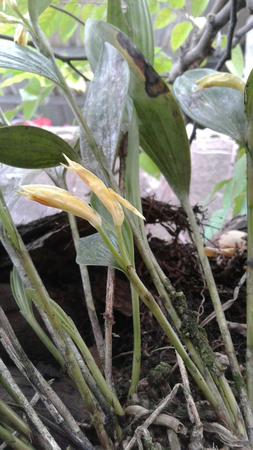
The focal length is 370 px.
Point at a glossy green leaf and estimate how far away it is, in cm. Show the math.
Location: (148, 106)
Edges: (95, 20), (188, 189)
Span in pixels = sqrt((188 - 95)^2 + (189 - 20)^2) = 193 px
Physical span ≈ 16.9 cm
Distance = focal length * physical span / span in pixels = 370 * 16.9 / 193 = 32.4 cm
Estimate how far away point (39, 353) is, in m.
0.343
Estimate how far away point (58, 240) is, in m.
0.376
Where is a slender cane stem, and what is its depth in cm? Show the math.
Location: (89, 294)
Edges: (69, 213), (104, 364)
Span in pixels = sqrt((104 - 69)^2 + (364 - 213)^2) = 155 px
Physical span ≈ 12.2 cm
Distance = focal length * physical span / span in pixels = 370 * 12.2 / 155 = 29.1 cm
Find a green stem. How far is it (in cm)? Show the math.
Location: (219, 316)
Edges: (186, 195), (247, 426)
Span in pixels = sqrt((247 - 186)^2 + (426 - 195)^2) = 239 px
Physical span ≈ 17.9 cm
Distance = focal length * physical span / span in pixels = 370 * 17.9 / 239 = 27.7 cm
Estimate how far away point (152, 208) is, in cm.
42.0
